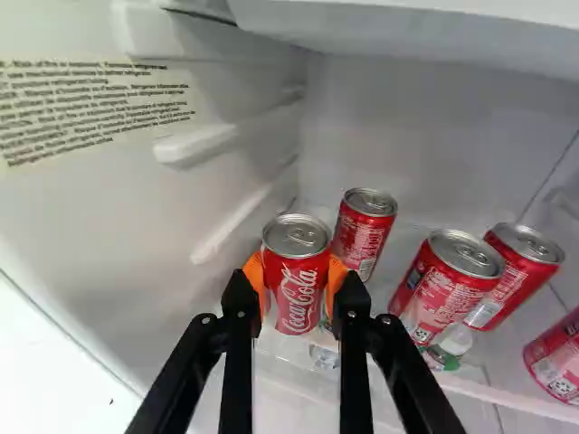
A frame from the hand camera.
### How far away does the fridge sit from the point where this was shot (millimeters)?
120 millimeters

### How far away does the red soda can at (x=296, y=239) sit from the point where this was shot (millimeters)?
162 millimeters

### Is the red soda can at (x=296, y=239) small enough across to fit a 30 millimeters opening? Yes or no?
no

### Give me the longest visible dimension of the red soda can at (x=296, y=239). (in millimeters)
111 millimeters

